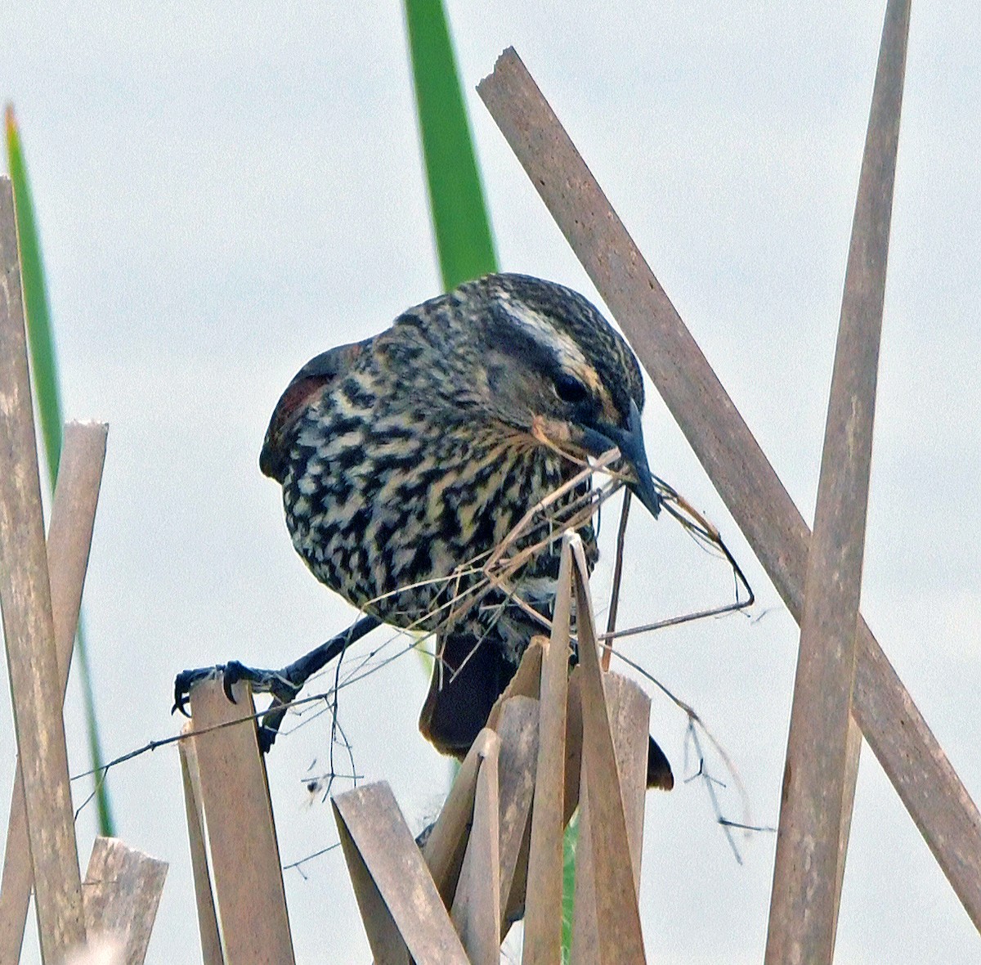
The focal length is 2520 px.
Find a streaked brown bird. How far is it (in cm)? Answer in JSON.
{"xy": [450, 479], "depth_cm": 49.4}
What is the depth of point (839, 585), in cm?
34.8
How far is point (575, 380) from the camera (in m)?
0.449
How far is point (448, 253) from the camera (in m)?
0.422
